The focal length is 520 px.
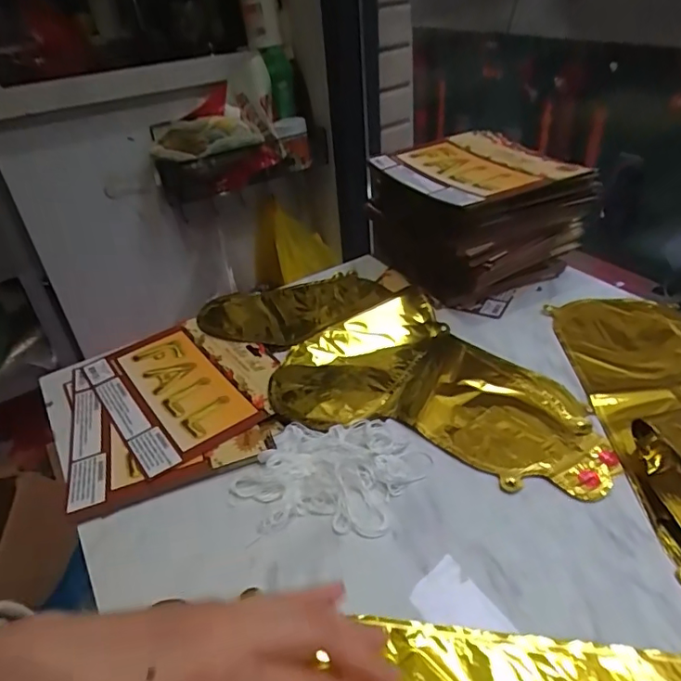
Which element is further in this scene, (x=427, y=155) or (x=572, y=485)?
(x=427, y=155)

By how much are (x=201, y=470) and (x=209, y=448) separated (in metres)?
0.02

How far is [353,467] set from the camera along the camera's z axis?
0.41m

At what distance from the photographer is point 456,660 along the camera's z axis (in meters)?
0.31

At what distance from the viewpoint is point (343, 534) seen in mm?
380

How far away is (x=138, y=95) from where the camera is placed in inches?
36.52

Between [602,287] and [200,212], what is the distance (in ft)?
2.46

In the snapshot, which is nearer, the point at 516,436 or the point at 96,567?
the point at 96,567

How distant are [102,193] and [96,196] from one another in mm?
12

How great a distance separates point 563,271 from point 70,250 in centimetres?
96.1

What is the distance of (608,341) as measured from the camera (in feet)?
1.75

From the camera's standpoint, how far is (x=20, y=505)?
0.86 metres

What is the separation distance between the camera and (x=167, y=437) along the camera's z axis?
18.11 inches

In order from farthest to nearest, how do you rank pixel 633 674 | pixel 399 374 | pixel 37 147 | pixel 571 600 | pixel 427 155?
1. pixel 37 147
2. pixel 427 155
3. pixel 399 374
4. pixel 571 600
5. pixel 633 674

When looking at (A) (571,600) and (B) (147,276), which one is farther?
(B) (147,276)

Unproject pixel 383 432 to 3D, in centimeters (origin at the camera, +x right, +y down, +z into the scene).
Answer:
(3.6, 7.7, 44.0)

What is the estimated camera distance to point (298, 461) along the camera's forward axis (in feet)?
1.40

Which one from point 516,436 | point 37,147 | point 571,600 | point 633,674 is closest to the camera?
point 633,674

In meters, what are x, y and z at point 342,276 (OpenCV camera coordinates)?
(0.003, -0.082, 0.676)

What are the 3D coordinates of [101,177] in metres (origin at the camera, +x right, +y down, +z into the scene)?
(-0.446, -0.304, 0.979)

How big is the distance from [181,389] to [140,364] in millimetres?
67

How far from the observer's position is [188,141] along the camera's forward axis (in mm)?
938

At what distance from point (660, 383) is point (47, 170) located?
99.8cm
